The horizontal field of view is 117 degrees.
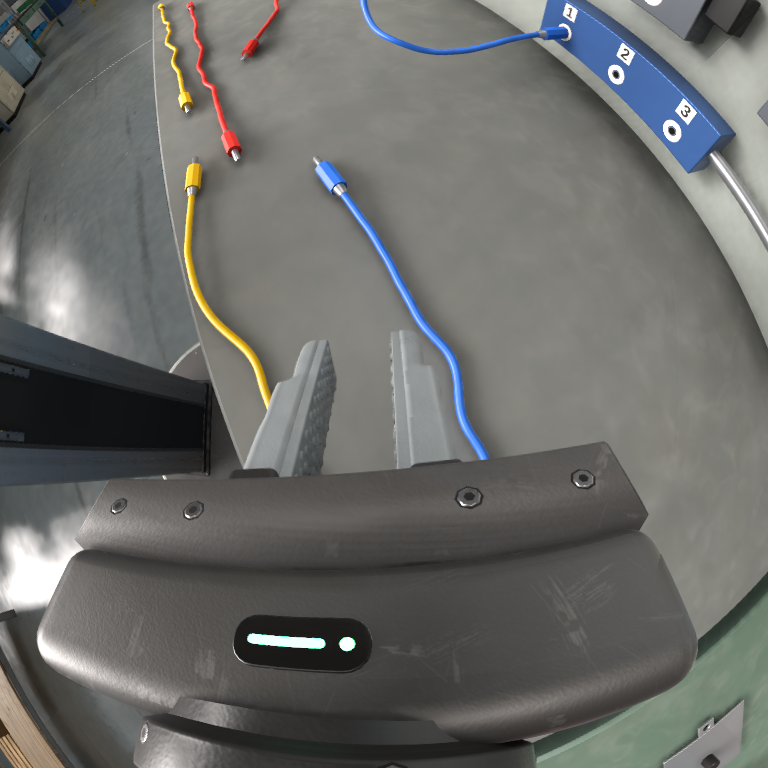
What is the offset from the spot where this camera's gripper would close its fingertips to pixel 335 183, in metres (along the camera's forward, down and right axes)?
(0.099, -0.138, -0.028)

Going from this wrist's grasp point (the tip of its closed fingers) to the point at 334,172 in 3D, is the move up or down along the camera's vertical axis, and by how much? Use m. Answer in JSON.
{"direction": "up", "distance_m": 0.150}

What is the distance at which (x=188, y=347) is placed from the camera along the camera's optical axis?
3.737 ft

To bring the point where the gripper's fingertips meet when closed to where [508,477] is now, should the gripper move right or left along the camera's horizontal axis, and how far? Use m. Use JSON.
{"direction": "right", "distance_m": 0.030}

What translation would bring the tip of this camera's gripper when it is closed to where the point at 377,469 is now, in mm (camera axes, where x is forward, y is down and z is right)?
(79, 65, 5)

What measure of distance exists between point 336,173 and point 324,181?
0.011 m

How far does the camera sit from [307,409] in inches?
4.27

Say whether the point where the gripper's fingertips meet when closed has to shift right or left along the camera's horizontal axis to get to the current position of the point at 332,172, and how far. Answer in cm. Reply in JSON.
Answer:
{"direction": "left", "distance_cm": 3.1}

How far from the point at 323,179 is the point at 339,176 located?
0.013 m

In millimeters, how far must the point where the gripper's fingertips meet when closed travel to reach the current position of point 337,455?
102

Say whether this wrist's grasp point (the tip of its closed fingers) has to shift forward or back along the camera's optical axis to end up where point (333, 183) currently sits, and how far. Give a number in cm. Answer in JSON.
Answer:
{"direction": "forward", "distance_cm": 9.9}

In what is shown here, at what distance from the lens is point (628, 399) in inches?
8.83

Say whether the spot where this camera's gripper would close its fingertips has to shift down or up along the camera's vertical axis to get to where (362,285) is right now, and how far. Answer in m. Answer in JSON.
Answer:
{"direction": "up", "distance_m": 0.056}

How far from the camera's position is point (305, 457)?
3.81 inches

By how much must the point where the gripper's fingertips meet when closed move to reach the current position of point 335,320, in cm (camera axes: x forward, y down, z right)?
(9.6, -3.1, -2.4)

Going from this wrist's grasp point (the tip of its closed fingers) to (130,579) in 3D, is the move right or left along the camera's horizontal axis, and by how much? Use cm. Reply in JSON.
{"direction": "left", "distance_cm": 3.5}

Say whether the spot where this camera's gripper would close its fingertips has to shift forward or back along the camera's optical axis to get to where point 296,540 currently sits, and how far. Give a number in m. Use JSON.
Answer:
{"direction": "back", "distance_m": 0.097}

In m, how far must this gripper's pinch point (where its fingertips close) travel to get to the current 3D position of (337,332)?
0.100

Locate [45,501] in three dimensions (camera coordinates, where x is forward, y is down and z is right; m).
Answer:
(1.102, 0.510, -1.470)

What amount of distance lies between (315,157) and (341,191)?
0.047 meters
